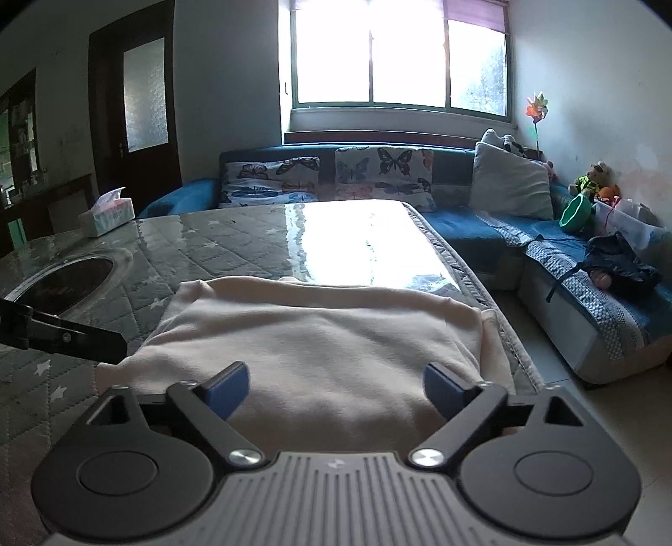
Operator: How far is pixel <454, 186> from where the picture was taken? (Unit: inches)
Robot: 72.2 in
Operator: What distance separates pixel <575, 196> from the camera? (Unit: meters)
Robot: 1.510 m
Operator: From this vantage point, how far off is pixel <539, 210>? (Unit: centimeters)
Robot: 163.8 cm
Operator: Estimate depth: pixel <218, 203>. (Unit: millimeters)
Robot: 1696 mm
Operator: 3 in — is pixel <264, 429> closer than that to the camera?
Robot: No
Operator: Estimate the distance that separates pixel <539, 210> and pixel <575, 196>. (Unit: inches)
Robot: 11.6 in
